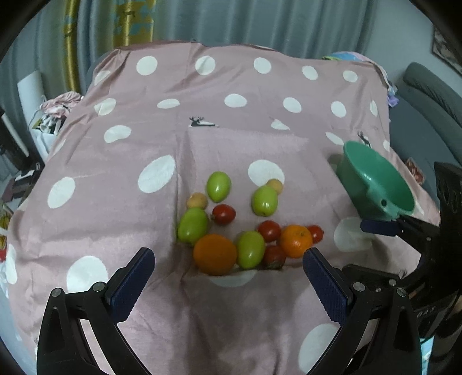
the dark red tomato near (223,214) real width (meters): 0.03
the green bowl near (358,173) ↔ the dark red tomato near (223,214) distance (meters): 0.22
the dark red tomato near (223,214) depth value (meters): 0.22
